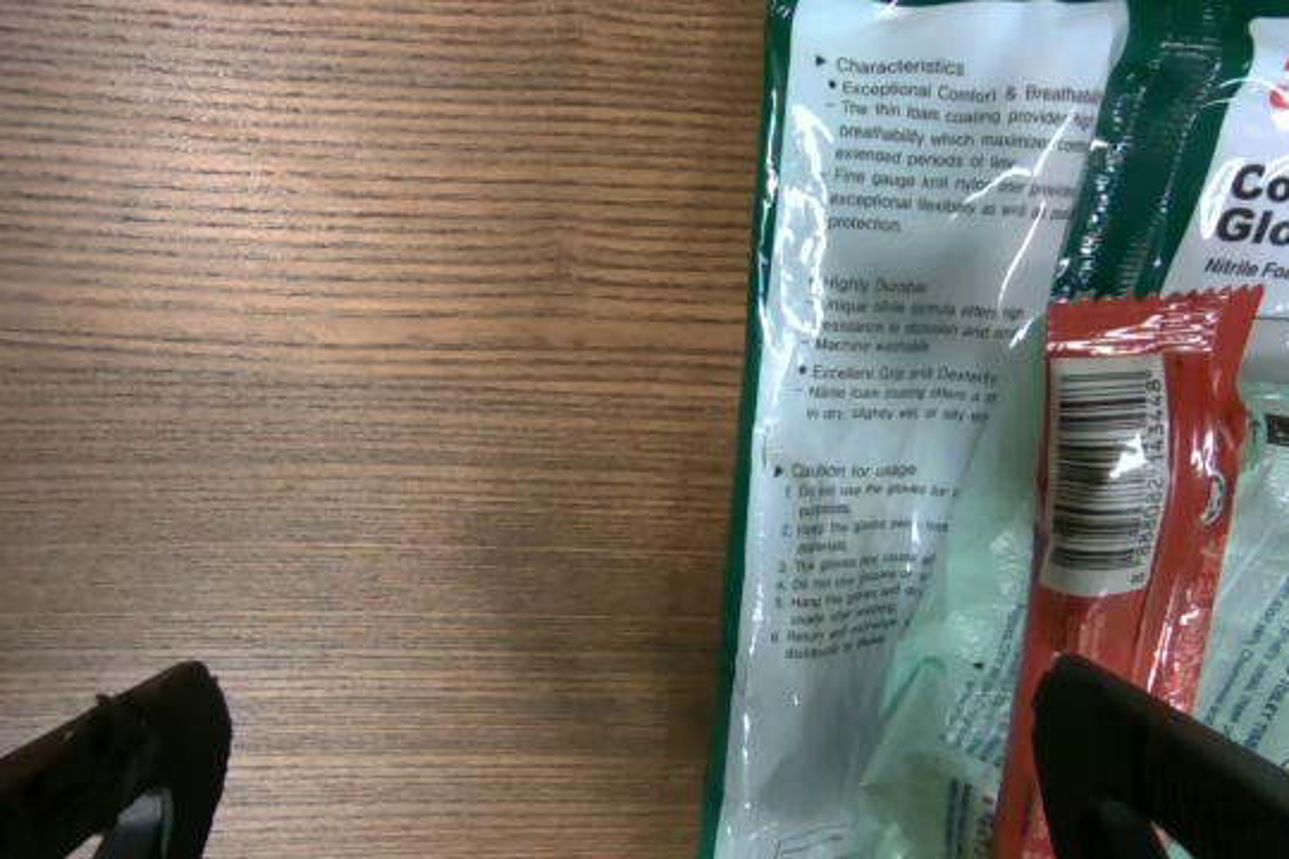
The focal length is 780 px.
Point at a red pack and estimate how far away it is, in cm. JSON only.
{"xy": [1146, 409], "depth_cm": 9.8}
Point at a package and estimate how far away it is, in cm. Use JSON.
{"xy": [934, 96], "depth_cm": 12.3}
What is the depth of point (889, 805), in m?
0.146
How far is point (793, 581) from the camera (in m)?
0.142
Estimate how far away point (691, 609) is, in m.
0.160
